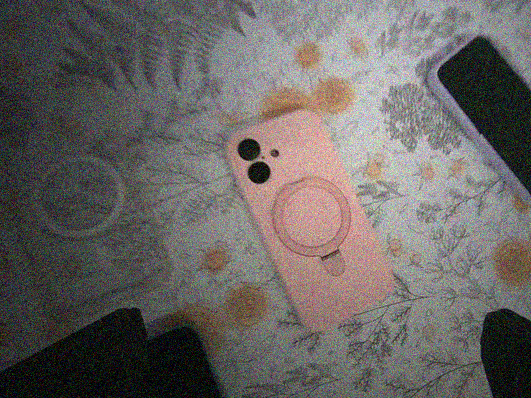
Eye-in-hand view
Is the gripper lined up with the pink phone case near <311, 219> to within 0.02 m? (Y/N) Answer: N
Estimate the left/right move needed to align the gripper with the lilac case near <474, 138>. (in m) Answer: 0.137 m to the right
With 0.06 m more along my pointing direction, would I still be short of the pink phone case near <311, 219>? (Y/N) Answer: Y
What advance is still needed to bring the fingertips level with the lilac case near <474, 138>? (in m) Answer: 0.226 m
